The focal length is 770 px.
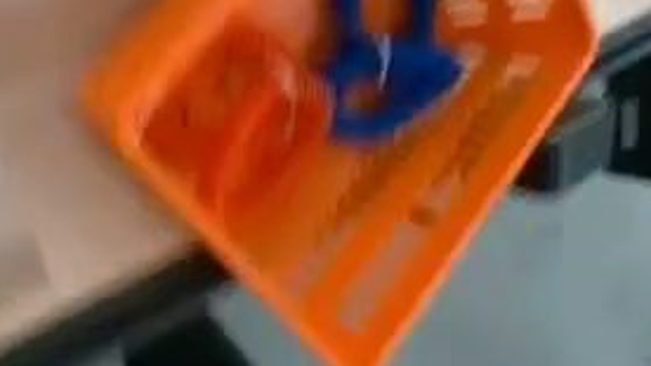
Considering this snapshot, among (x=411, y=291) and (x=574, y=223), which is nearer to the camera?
(x=411, y=291)

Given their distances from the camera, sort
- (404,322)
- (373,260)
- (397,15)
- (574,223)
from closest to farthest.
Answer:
(404,322) < (373,260) < (397,15) < (574,223)

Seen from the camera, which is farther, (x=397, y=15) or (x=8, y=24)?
(x=397, y=15)

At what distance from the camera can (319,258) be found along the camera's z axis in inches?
10.30

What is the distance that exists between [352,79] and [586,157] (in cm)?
9.7

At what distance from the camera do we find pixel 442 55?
10.66 inches

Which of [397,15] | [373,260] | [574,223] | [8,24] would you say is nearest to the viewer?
[8,24]

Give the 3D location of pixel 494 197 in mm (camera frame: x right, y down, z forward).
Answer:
(55, 5, 248)

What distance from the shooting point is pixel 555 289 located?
186.8 cm

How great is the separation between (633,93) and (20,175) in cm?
62.9

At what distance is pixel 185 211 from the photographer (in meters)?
0.175

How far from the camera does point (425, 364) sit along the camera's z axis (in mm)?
1578

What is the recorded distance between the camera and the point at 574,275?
1.918 meters

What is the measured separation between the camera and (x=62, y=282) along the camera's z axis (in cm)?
21.8

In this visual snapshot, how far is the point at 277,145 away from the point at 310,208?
0.036 meters

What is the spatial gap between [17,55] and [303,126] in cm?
8.3

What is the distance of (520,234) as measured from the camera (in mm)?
1715

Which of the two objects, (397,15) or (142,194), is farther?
(397,15)

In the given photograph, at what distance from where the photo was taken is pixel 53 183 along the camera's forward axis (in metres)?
0.211

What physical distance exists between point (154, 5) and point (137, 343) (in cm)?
10.0

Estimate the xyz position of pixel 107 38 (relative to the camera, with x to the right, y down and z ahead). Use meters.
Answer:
(-0.058, -0.038, 0.215)

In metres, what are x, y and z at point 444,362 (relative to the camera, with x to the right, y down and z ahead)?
(0.259, 0.389, 1.615)

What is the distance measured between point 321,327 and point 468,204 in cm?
6.2
